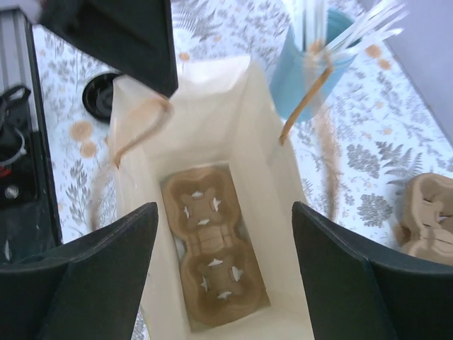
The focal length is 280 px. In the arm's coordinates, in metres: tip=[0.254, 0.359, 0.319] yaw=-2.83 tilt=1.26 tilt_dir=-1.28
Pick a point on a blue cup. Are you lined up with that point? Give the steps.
Blue cup: at (288, 90)
Spot straight below the gripper: (213, 256)
Gap right in the picture ≈ 0.114 m
Gap up in the picture ≈ 0.256 m
Picture right, in the arm's axes = (cos(yaw), sin(yaw)) = (cos(-2.83), sin(-2.83)) = (-0.952, -0.307)
Picture up, in the arm's axes = (-sin(yaw), cos(yaw)) = (0.307, -0.952)
Move = gap right * picture right + gap up * picture up = 0.114 * (-0.952, -0.307) + 0.256 * (0.307, -0.952) = (-0.030, -0.279) m
New position = tip + move = (0.254, 0.359) + (-0.030, -0.279) = (0.224, 0.080) m
Length of the move = sqrt((-0.030)^2 + (-0.279)^2) = 0.281 m
Lined up (within 0.02 m)? 0.281 >= 0.02, so no
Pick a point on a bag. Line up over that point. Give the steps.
Bag: at (213, 146)
Spot straight below the gripper: (213, 256)
Gap right in the picture ≈ -0.005 m
Gap up in the picture ≈ 0.129 m
Picture right, in the arm's axes = (cos(yaw), sin(yaw)) = (cos(-2.83), sin(-2.83)) = (-0.952, -0.307)
Picture up, in the arm's axes = (-sin(yaw), cos(yaw)) = (0.307, -0.952)
Move = gap right * picture right + gap up * picture up = -0.005 * (-0.952, -0.307) + 0.129 * (0.307, -0.952) = (0.044, -0.121) m
New position = tip + move = (0.254, 0.359) + (0.044, -0.121) = (0.298, 0.238) m
Length of the move = sqrt(0.044^2 + (-0.121)^2) = 0.129 m
Lined up before the move (within 0.02 m)? 0.129 >= 0.02, so no
